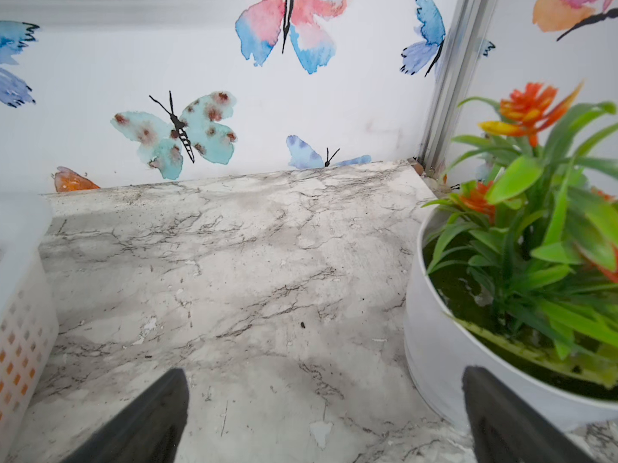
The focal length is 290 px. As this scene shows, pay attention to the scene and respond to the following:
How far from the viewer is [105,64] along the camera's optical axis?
0.321 meters

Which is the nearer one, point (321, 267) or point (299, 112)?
point (321, 267)

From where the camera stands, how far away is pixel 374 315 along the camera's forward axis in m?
0.263

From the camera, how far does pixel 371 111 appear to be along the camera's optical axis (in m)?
0.404

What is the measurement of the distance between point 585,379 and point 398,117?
0.372 metres

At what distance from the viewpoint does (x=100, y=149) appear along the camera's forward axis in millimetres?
369

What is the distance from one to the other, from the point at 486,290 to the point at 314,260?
0.182 metres

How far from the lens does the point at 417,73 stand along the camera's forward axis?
0.388m

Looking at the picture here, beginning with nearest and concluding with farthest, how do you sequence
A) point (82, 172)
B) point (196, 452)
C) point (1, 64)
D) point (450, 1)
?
point (196, 452) → point (1, 64) → point (450, 1) → point (82, 172)

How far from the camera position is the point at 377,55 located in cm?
36.5

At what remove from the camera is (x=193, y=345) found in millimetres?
244

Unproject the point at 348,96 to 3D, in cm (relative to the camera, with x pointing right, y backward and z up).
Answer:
(5.5, -38.7, 17.2)

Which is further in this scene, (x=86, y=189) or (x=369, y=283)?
(x=86, y=189)

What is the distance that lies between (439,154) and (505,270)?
1.192 feet

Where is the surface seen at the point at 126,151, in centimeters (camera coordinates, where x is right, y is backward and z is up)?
(-23.3, -37.5, 9.5)

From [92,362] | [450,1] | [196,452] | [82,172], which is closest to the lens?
[196,452]

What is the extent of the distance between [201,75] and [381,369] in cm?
34.9

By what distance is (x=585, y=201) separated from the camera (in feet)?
0.311

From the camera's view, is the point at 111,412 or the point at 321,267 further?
the point at 321,267

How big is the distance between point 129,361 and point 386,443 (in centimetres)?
20.1

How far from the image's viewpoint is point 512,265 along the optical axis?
12.5cm

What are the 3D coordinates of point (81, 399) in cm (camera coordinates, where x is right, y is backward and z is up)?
(-16.3, -21.5, -11.2)

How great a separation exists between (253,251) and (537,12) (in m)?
0.386
